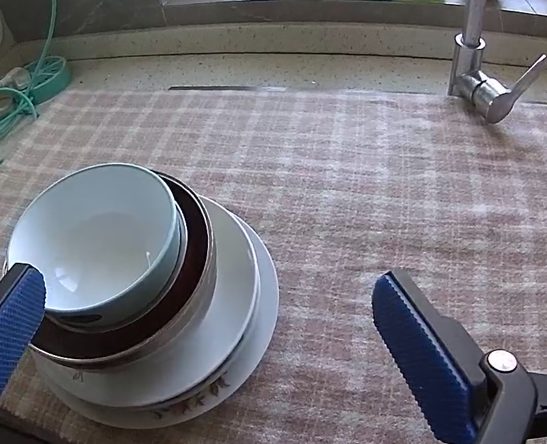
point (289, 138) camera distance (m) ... 0.444
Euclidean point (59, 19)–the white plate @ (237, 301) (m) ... 0.660
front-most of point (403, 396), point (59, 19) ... point (403, 396)
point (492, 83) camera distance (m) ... 0.407
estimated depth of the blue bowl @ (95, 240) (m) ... 0.246
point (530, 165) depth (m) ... 0.389
